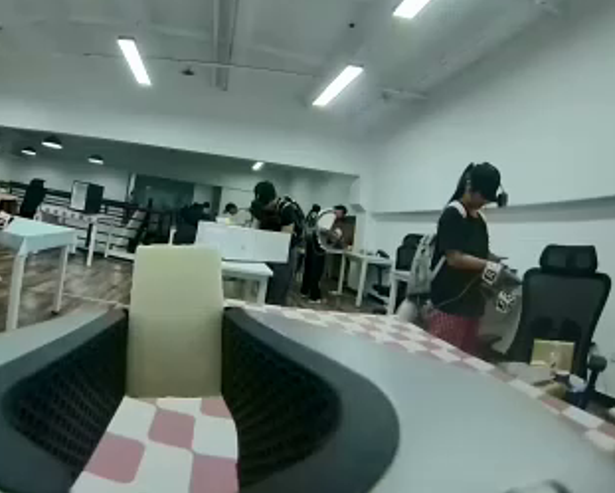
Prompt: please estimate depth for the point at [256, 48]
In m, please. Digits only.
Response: 3.6

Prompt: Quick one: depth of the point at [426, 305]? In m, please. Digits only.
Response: 1.8

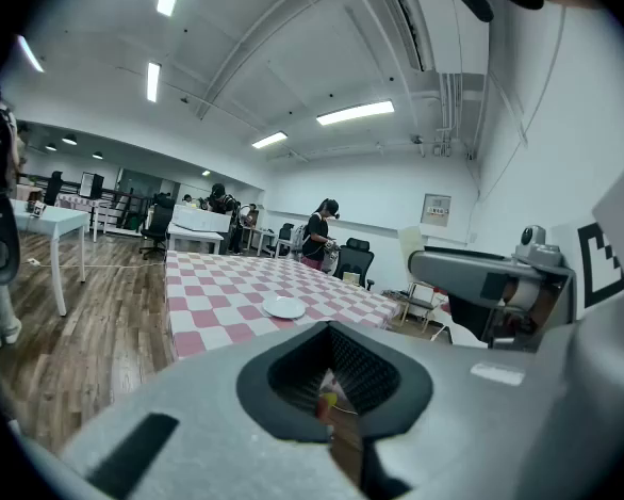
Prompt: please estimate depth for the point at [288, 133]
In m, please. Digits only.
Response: 3.4

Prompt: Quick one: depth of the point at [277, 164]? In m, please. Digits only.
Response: 5.1

